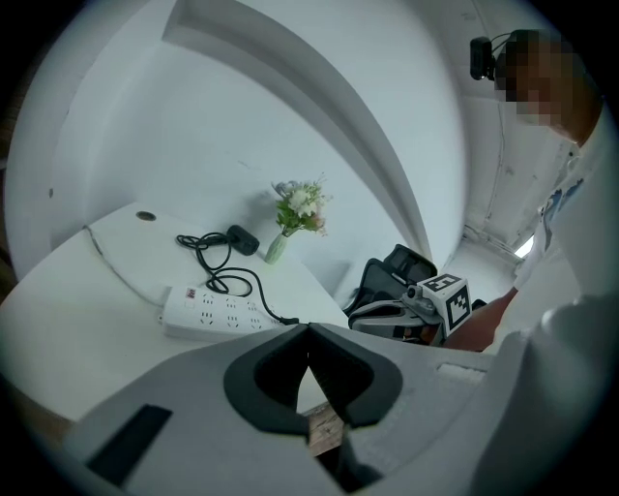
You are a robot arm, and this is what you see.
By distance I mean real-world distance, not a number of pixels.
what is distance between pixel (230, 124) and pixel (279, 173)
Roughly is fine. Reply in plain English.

Straight-line distance, pixel (230, 124) to pixel (279, 173): 26cm.

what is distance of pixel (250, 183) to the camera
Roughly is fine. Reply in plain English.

Measured from the camera, pixel (250, 183) is 52cm away.

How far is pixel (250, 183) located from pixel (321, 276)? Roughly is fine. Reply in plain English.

Going straight from pixel (250, 183) to pixel (321, 276) covers 71cm.

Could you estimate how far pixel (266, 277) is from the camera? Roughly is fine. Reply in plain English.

By my estimate, pixel (266, 277) is 47cm from the camera.

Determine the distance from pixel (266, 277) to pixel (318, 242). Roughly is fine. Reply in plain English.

The straight-line distance between pixel (266, 277) and pixel (318, 242) is 43cm.

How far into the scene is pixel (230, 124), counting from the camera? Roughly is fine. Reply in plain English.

The range from the camera to pixel (230, 124) is 39cm.

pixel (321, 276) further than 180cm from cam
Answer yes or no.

no

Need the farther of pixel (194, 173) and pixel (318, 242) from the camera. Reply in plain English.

Of the two, pixel (194, 173) and pixel (318, 242), the farther is pixel (318, 242).

